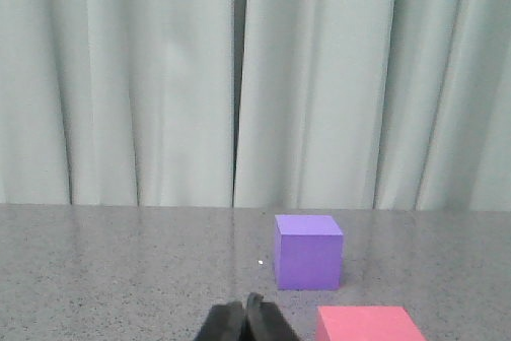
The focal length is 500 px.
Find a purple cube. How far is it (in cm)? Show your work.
Position in the image: (308, 241)
Opposite edges: (308, 215), (308, 289)
Size in the image = 289 - 215 = 74 px
Physical size ≈ 7.6 cm
Distance = focal length * physical size / size in the image = 500 * 7.6 / 74 = 51.4 cm
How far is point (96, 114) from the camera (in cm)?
67.8
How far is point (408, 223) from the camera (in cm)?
68.9
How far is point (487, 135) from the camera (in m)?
0.709
